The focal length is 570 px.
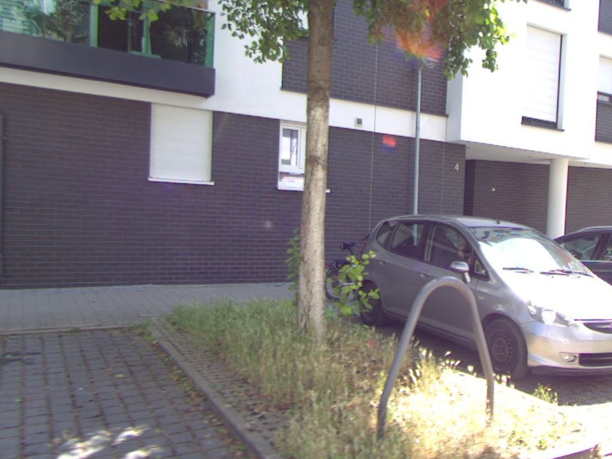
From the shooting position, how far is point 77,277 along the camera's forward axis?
31.4ft

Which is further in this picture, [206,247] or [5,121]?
[206,247]

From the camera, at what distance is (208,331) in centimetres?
616

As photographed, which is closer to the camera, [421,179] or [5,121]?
[5,121]

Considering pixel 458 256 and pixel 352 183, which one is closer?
pixel 458 256

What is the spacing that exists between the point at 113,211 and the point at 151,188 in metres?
0.73

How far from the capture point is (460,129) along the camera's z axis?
1225 cm

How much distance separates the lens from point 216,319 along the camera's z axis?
256 inches

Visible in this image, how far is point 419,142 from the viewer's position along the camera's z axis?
1248cm

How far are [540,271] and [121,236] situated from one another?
693cm

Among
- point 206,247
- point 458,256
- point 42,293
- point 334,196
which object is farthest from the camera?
point 334,196

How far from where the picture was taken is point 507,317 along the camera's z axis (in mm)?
5231

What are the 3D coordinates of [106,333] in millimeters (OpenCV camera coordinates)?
(-2176, 1098, 6481)

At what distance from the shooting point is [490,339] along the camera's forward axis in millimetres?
5352

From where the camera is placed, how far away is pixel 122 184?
979 centimetres

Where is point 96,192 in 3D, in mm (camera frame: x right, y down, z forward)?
(-3376, -576, 9630)

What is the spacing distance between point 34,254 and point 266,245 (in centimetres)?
386

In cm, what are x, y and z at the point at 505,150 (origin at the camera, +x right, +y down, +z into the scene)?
(511, -195, 1419)

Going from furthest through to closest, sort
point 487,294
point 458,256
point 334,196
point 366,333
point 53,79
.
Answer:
point 334,196
point 53,79
point 458,256
point 366,333
point 487,294

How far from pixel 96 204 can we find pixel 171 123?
1825 mm

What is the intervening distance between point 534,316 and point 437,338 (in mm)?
1909

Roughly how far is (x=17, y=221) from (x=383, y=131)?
6993 millimetres

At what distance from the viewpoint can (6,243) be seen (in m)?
9.13
